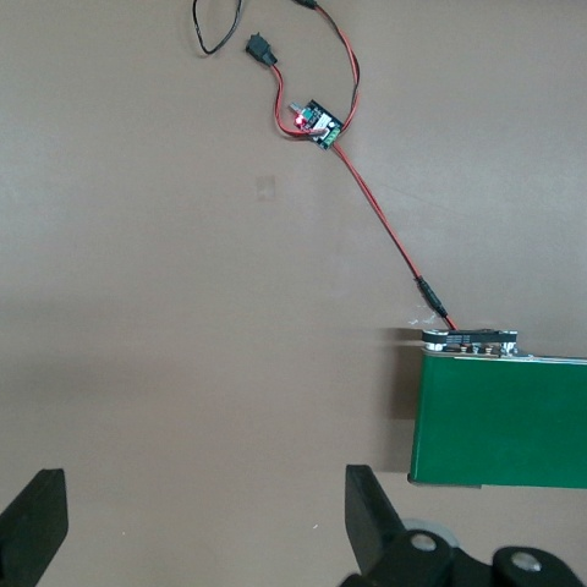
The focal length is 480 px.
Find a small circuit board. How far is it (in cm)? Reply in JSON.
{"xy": [312, 116], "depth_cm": 54.6}
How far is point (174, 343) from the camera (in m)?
0.583
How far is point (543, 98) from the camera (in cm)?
56.0
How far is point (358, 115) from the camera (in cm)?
55.6
